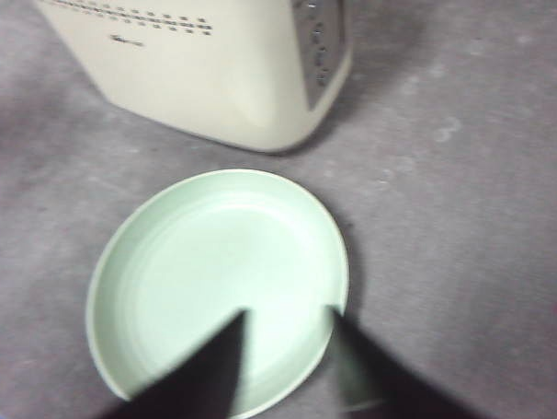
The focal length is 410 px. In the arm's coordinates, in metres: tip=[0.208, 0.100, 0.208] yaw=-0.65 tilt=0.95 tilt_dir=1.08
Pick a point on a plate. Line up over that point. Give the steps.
Plate: at (227, 241)
Going straight down, the gripper lands at: (346, 411)
Offset right in the image ≈ -0.090 m
Offset up in the image ≈ 0.131 m
Image right, in the arm's axes = (cos(yaw), sin(yaw)) = (cos(-0.65), sin(-0.65)) = (0.796, -0.605)
Image up, in the arm's axes = (-sin(yaw), cos(yaw)) = (0.605, 0.796)
Move = offset right · image right + offset up · image up = -0.090 · (0.796, -0.605) + 0.131 · (0.605, 0.796) = (0.008, 0.159) m
New position = tip + move = (0.208, 0.100) + (0.008, 0.159) = (0.216, 0.259) m
Distance to move = √(0.008² + 0.159²) = 0.159 m
Lined up already (within 0.02 m)? 0.159 ≥ 0.02, so no
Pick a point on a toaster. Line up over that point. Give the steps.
Toaster: at (247, 74)
Going straight down, the gripper lands at: (346, 411)
Offset right in the image ≈ -0.044 m
Offset up in the image ≈ 0.202 m
Image right, in the arm's axes = (cos(yaw), sin(yaw)) = (cos(-0.65), sin(-0.65)) = (0.796, -0.605)
Image up, in the arm's axes = (-sin(yaw), cos(yaw)) = (0.605, 0.796)
Move = offset right · image right + offset up · image up = -0.044 · (0.796, -0.605) + 0.202 · (0.605, 0.796) = (0.087, 0.187) m
New position = tip + move = (0.208, 0.100) + (0.087, 0.187) = (0.295, 0.287) m
Distance to move = √(0.087² + 0.187²) = 0.206 m
Lined up already (within 0.02 m)? 0.206 ≥ 0.02, so no
